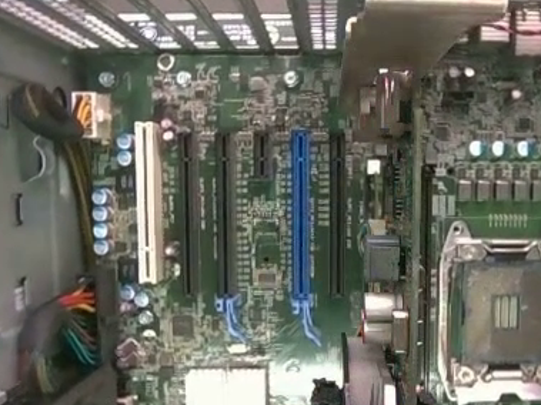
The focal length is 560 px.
Given 0.054 metres, is the gpu at (371, 372) nearer the camera than that? (Y/N) N
Estimate the camera's range to the motherboard at (259, 267). No need to be exact. Reply in plain English. I'd estimate 0.32 metres.
I'd like the distance from the camera to the spot at pixel (193, 323). No need to be exact. Reply in plain English. 0.32 metres or so.
I need the actual distance from the processor socket at (504, 311) to the motherboard at (259, 267), not the on-screen one. No need to be exact. Reply in plain English. Straight line: 0.14 metres.
I'm wondering how far the spot at pixel (193, 323) is from the spot at pixel (526, 361). No need to be exact. Reply in plain English. That's roughly 0.19 metres.
What distance is the processor socket at (504, 311) from the camera at? No need to be exact. Reply in plain English. It's about 0.30 metres away.
